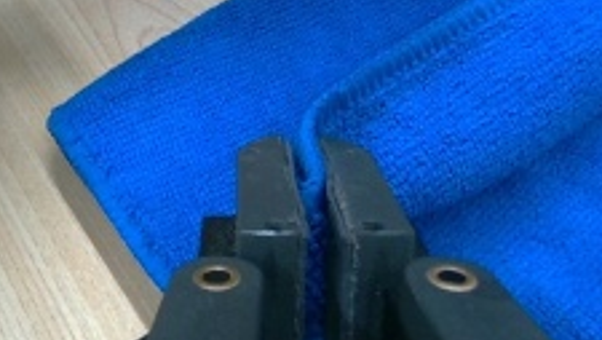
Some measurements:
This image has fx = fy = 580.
Q: The surface at column 207, row 303 nearer to the lens than the surface at column 600, row 287? (Y/N)
A: Y
Q: The surface at column 517, row 228 nearer to the lens than the surface at column 228, row 17? (Y/N)
A: Y
Q: The surface at column 306, row 153 nearer to the lens than the surface at column 54, row 239? (Y/N)
A: Y
Q: If you measured straight from the surface at column 306, row 153 to the surface at column 298, row 36 with a ruler, what would you get? Report lengths in m. No need to be exact. Answer in a sentence.
A: I'd say 0.07 metres.
Q: Compute the norm of the vector from the surface at column 54, row 239 to the surface at column 207, row 303. Report lengths in m. No need to be exact. Tell me briefly.
A: Looks like 0.11 metres.
Q: Estimate how far the surface at column 517, row 228 lies from the surface at column 228, row 17 in the physical scene. Report lengths in m. No need to be exact. Answer in a sentence.
A: The distance is about 0.10 metres.
